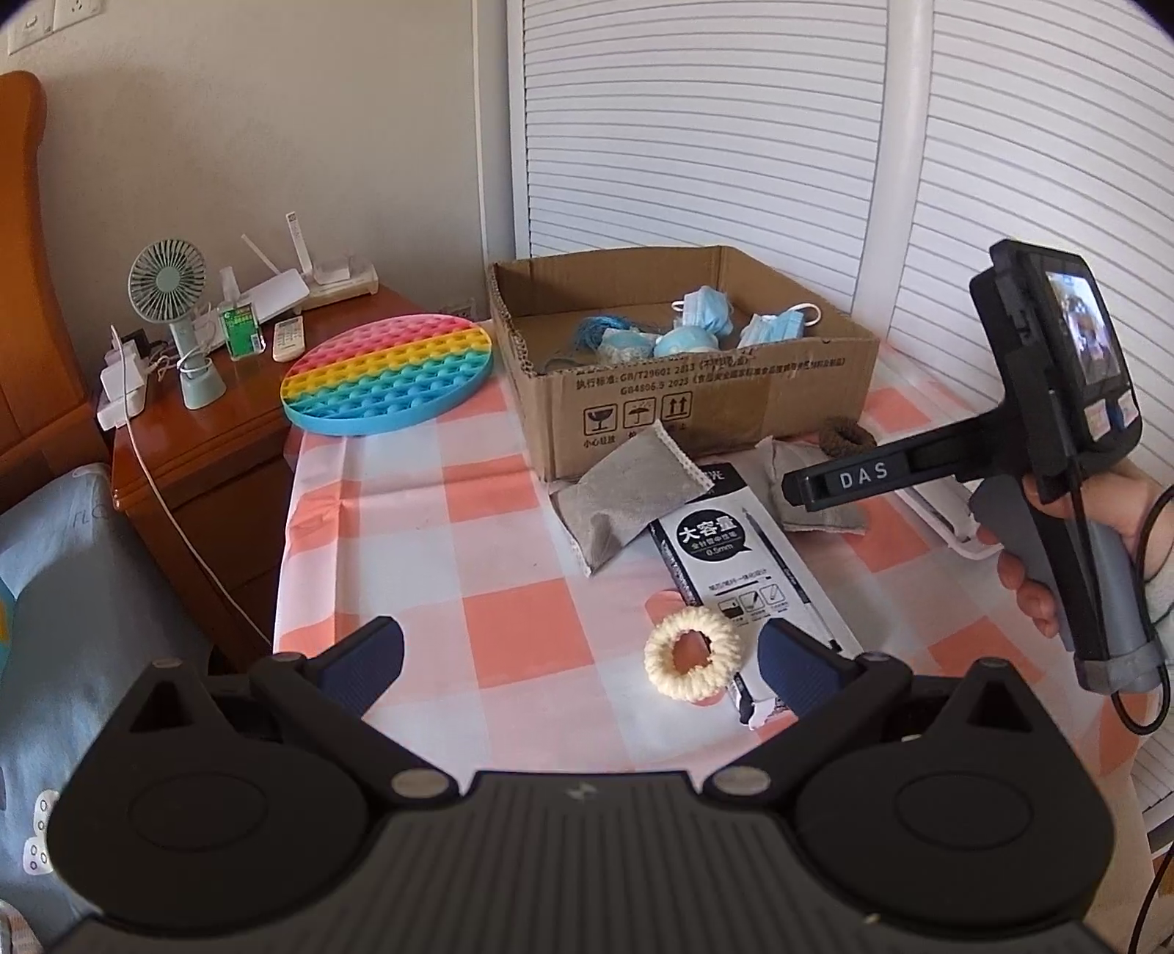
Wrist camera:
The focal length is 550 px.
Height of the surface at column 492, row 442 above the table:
0.0 centimeters
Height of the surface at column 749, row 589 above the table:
2.0 centimeters
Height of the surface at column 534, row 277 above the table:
5.1 centimeters
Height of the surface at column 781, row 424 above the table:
1.7 centimeters
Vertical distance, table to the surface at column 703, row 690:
1.5 centimeters
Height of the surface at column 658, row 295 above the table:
1.8 centimeters
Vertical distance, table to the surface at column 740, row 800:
16.0 centimeters
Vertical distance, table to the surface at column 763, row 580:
2.0 centimeters
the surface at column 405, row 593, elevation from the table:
0.0 centimeters
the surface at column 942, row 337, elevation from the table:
2.2 centimeters
